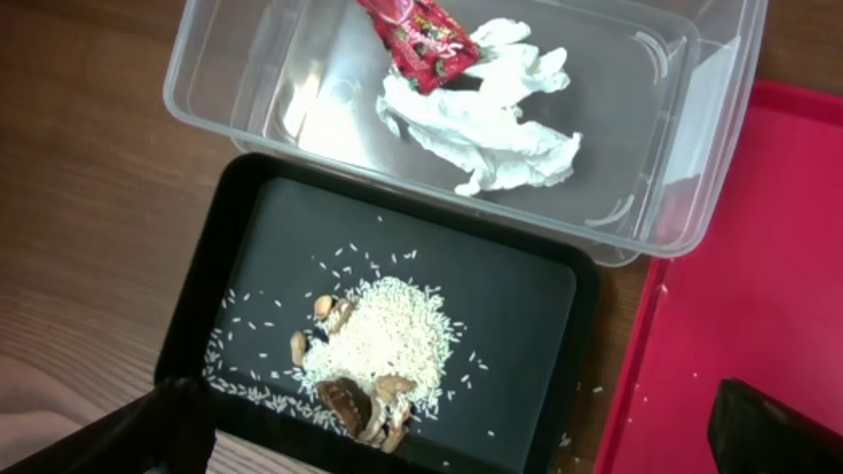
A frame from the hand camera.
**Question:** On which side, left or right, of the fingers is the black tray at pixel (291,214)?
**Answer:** left

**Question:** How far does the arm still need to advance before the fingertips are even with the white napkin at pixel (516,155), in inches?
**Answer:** 10.4 inches

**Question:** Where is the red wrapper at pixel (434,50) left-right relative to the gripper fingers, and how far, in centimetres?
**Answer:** left 1.9 centimetres

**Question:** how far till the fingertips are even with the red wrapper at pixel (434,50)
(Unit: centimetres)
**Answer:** 30.6 centimetres

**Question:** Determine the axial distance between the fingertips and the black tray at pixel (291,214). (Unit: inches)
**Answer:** 11.2 inches

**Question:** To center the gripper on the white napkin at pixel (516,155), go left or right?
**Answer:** right

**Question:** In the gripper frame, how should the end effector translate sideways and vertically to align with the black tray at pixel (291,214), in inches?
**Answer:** left 5.1 inches; down 3.8 inches

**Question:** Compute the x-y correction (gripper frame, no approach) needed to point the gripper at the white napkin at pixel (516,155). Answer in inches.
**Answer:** right 1.4 inches; down 1.6 inches

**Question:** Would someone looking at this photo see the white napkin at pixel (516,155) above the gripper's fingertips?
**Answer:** yes

